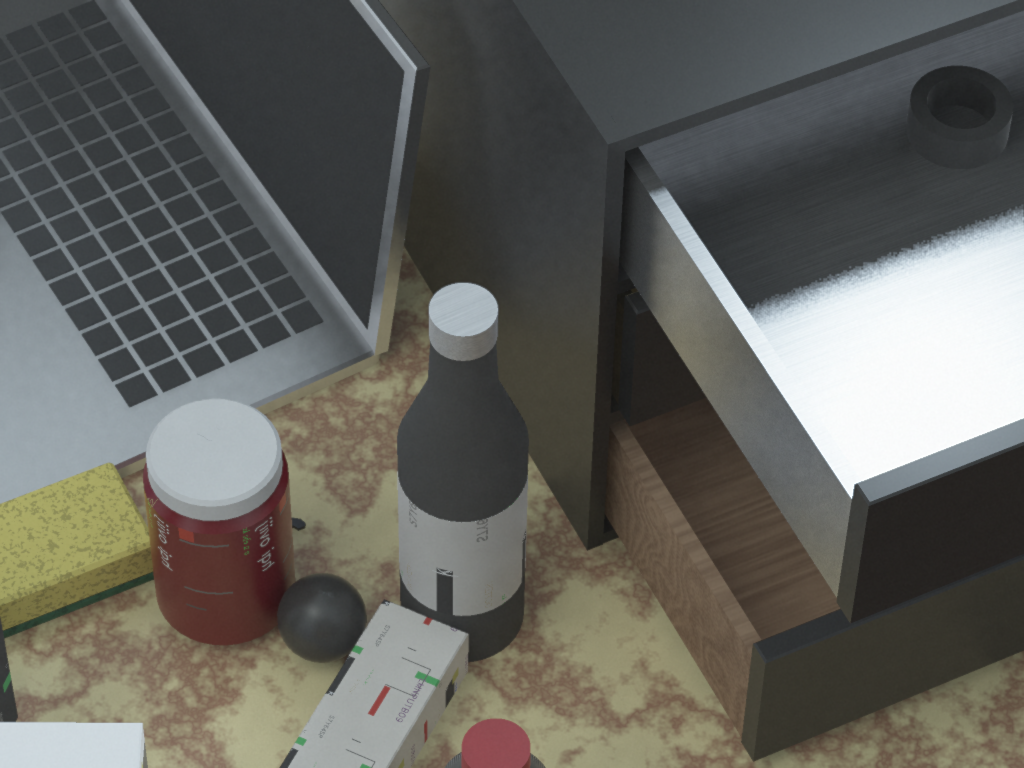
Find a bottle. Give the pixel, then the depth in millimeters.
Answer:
(464, 481), 1591 millimeters

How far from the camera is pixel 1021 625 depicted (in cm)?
167.8

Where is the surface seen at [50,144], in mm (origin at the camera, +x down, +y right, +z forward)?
(-127, -245, 1887)

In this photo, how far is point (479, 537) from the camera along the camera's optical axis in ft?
5.326

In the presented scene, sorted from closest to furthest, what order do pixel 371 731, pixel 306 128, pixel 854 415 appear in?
pixel 854 415, pixel 371 731, pixel 306 128

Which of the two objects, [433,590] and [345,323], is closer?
[433,590]

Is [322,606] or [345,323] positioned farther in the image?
[345,323]

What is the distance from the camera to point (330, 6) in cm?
171.8

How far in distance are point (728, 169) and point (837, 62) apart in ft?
0.341

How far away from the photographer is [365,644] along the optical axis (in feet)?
5.474

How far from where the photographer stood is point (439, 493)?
1.598m

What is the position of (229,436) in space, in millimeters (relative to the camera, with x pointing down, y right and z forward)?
(24, -130, 1638)

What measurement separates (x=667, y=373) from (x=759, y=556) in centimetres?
13.6

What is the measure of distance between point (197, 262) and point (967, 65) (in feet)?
1.387

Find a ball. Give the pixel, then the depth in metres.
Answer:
(321, 617), 1.670 metres

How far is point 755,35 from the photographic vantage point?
1551mm

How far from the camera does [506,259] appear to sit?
1.702m

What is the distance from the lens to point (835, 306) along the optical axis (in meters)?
1.578

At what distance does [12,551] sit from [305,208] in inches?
9.74
